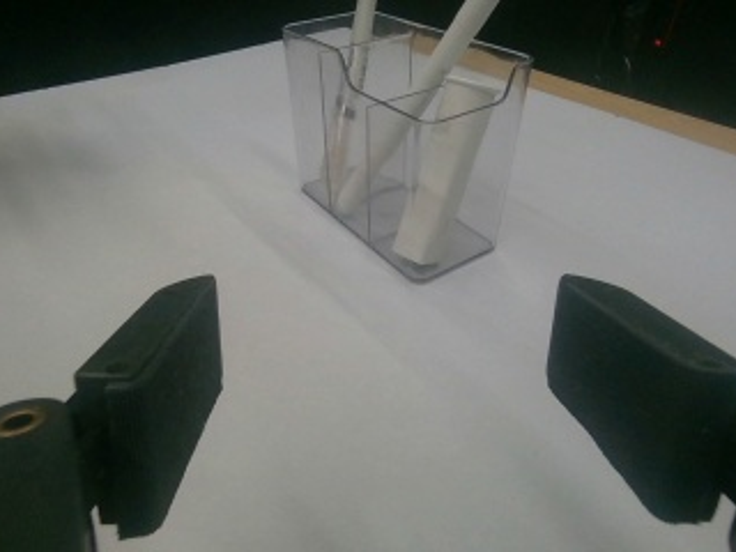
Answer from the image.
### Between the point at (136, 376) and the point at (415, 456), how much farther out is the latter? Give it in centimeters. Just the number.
12.0

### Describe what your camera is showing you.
A clear plastic holder with a few slim white items in it stands on a white surface, with two dark gripper fingers in the foreground and a dark background behind.

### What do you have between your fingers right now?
Nothing; my gripper is open and empty.

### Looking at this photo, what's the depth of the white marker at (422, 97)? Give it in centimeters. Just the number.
24.8

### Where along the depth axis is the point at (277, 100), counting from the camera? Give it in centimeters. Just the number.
46.9

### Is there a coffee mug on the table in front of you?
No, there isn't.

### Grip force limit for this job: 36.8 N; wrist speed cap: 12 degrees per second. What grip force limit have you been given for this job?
The grip force limit is 36.8 N.

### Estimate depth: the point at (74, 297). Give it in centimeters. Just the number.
24.8

